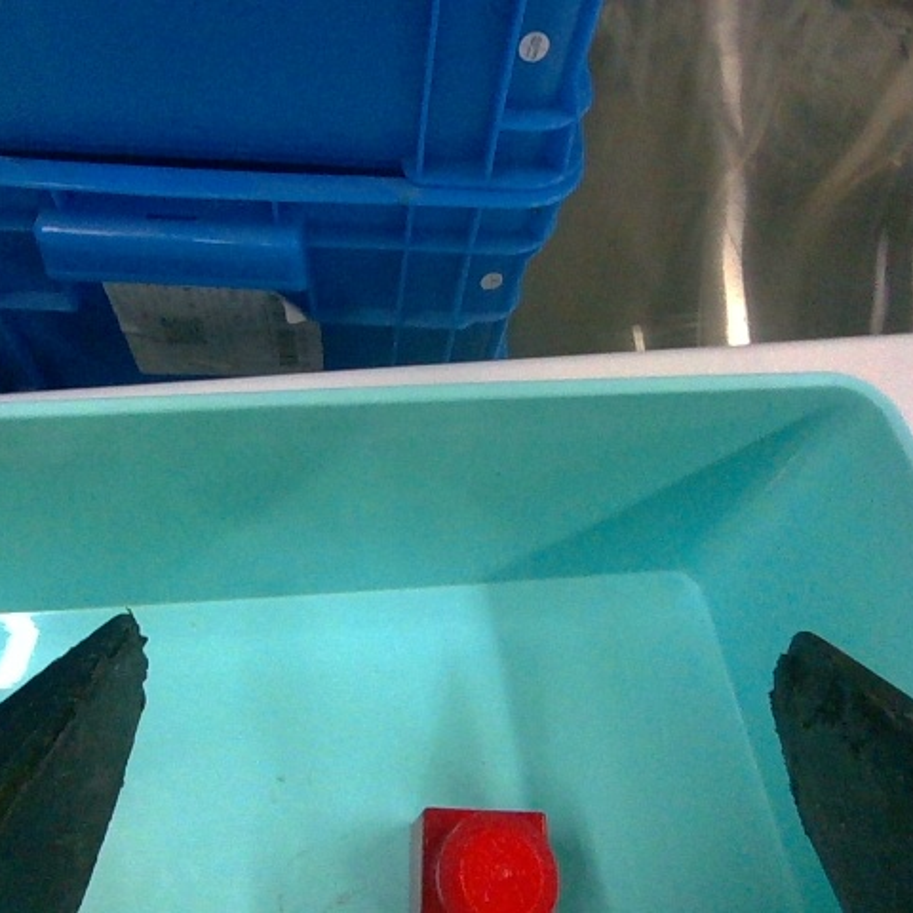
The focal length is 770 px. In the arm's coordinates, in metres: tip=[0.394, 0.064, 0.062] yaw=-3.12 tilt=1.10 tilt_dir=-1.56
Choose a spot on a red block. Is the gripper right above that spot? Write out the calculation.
Red block: pixel (489, 862)
Going straight down, the gripper lands at: (405, 819)
Gap right in the image ≈ 0.015 m
Gap up in the image ≈ -0.016 m
Image right, in the arm's axes = (cos(yaw), sin(yaw)) = (cos(-3.12), sin(-3.12)) = (-1.000, -0.022)
Image up, in the arm's axes = (-sin(yaw), cos(yaw)) = (0.022, -1.000)
Move = gap right · image right + gap up · image up = 0.015 · (-1.000, -0.022) + (-0.016) · (0.022, -1.000) = (-0.015, 0.016) m
New position = tip + move = (0.394, 0.064) + (-0.015, 0.016) = (0.379, 0.080) m
Distance to move = √((-0.015)² + 0.016²) = 0.022 m
Lined up (within 0.02 m)? 0.022 ≥ 0.02, so no
